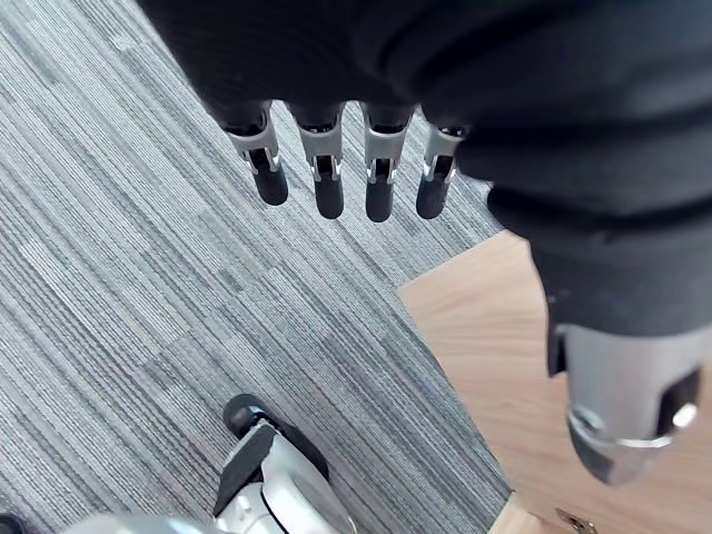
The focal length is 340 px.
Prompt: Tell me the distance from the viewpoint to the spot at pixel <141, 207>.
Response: 54.8 cm.

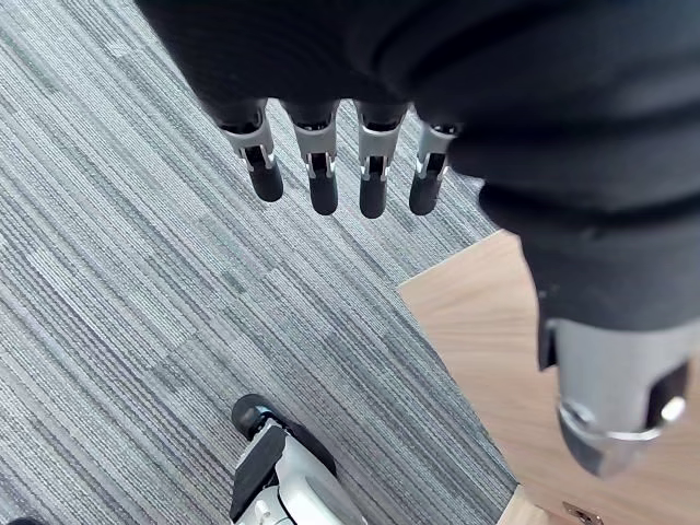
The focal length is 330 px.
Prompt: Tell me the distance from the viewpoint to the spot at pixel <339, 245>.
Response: 64.0 cm.

